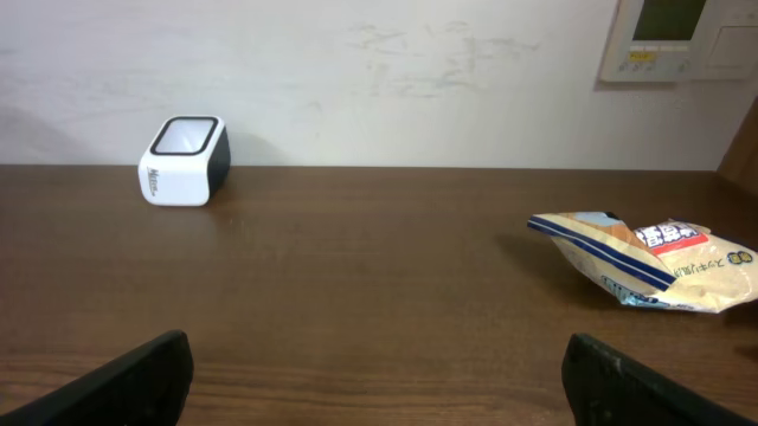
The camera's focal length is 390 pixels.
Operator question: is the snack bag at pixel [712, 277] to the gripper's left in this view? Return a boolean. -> False
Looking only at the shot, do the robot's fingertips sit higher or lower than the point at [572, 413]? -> Higher.
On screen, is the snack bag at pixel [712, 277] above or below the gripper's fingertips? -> Above.
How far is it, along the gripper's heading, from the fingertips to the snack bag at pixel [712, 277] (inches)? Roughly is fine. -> 8 in.
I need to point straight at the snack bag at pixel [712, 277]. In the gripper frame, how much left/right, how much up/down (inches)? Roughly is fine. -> 11 in right; 5 in down.
